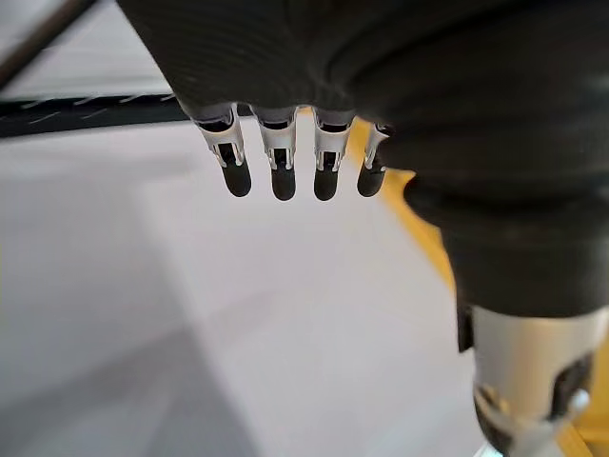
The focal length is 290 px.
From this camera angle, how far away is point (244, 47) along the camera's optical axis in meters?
0.062

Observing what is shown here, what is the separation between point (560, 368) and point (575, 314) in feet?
0.073

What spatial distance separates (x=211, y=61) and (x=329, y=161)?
0.305ft

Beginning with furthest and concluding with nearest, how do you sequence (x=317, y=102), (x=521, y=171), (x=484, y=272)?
(x=317, y=102)
(x=484, y=272)
(x=521, y=171)

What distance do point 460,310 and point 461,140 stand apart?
9.1 cm

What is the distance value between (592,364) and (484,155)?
104mm

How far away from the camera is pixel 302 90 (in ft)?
0.301

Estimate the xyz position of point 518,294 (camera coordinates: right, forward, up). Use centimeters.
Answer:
(5.1, 7.0, -1.4)

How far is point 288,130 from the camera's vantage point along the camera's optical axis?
15.6 centimetres

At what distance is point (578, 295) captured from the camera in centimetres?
9.0

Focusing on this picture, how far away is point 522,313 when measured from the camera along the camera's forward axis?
76mm

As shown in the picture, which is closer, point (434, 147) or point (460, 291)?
point (434, 147)

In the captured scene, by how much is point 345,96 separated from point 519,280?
65 millimetres

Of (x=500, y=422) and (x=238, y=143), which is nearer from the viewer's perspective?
(x=500, y=422)

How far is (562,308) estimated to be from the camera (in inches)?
3.52

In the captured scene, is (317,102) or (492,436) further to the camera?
(492,436)

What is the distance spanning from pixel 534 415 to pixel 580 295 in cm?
5.5

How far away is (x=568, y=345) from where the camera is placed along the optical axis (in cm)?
9.6

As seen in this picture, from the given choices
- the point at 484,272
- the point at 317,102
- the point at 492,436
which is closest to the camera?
the point at 484,272

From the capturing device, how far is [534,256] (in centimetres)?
6.5

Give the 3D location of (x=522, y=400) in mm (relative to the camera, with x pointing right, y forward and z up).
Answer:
(83, 111, -64)

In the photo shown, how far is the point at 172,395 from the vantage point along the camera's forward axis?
512 mm

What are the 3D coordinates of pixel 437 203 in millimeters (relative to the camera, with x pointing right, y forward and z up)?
(30, 67, 8)
